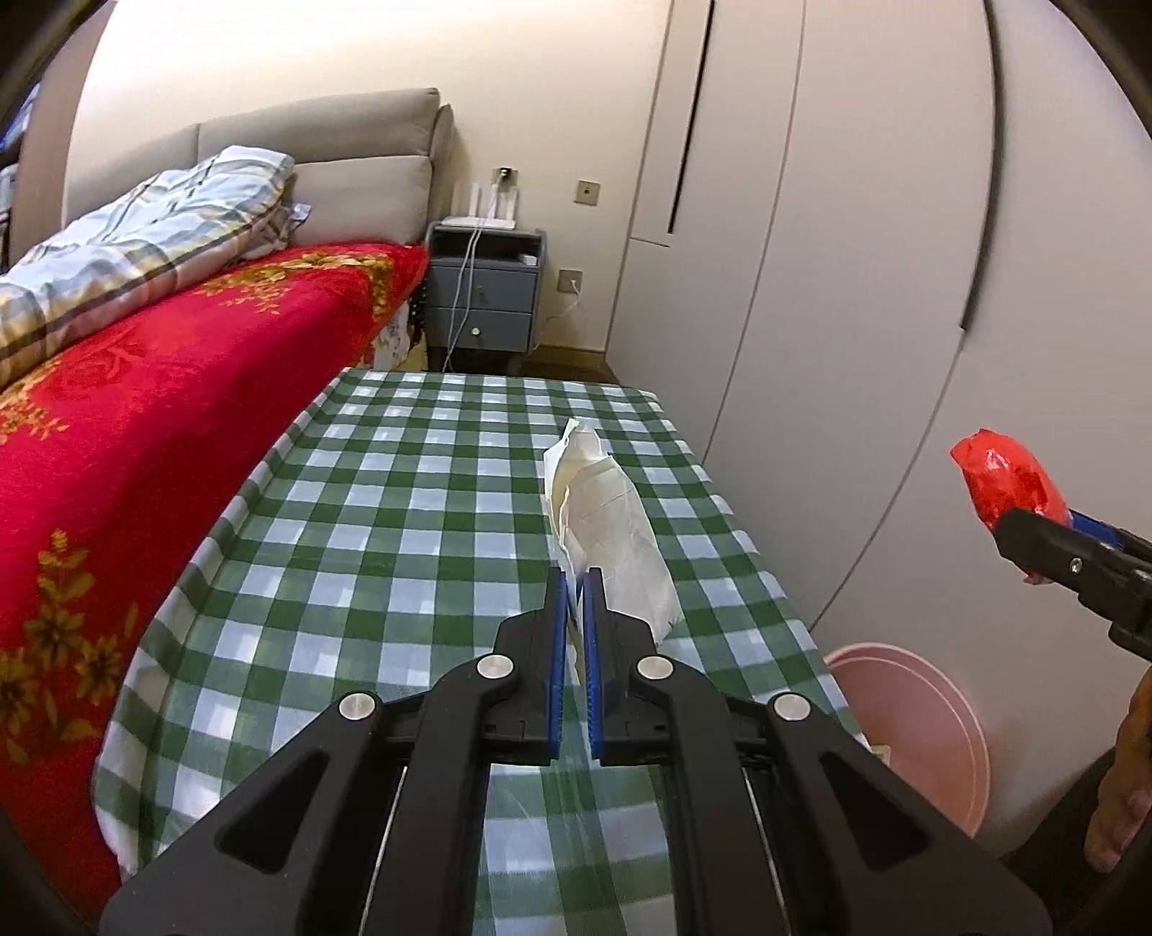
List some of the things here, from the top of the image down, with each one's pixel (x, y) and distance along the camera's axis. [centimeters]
1. white router: [499, 212]; 134.0 cm
2. gray nightstand: [497, 304]; 119.7 cm
3. plaid blanket: [384, 543]; 32.5 cm

